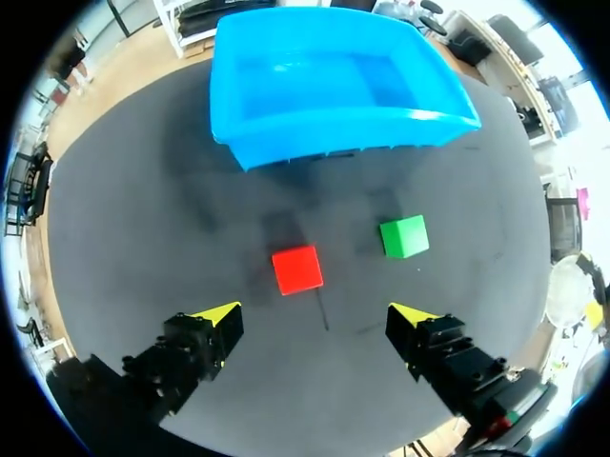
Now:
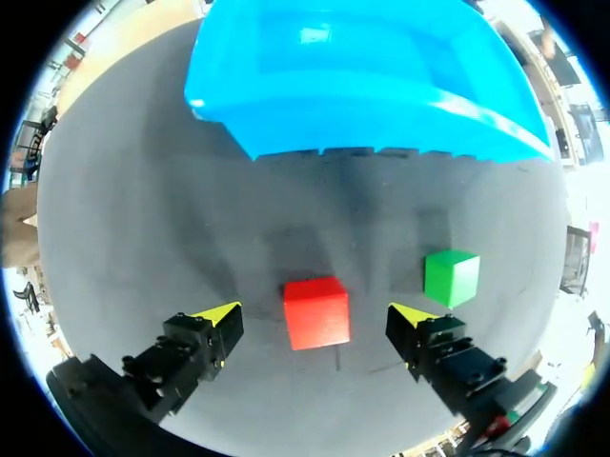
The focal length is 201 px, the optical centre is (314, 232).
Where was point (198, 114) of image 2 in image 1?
[217, 140]
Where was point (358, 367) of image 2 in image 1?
[345, 327]
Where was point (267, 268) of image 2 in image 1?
[260, 244]
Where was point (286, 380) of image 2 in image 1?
[285, 345]
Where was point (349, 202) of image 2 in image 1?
[313, 191]
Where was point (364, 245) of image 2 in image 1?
[329, 220]
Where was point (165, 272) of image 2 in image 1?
[182, 260]
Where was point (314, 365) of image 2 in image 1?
[306, 326]
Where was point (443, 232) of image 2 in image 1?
[393, 206]
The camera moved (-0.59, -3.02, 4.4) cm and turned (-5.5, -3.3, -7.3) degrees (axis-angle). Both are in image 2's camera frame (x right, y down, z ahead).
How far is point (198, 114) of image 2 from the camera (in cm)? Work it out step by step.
In image 1: (217, 140)
Lens distortion: too large to triangulate
Depth by eye: about 4.0 cm
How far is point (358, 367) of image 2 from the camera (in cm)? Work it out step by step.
In image 1: (345, 327)
Lens distortion: too large to triangulate
Depth by eye: about 12.4 cm
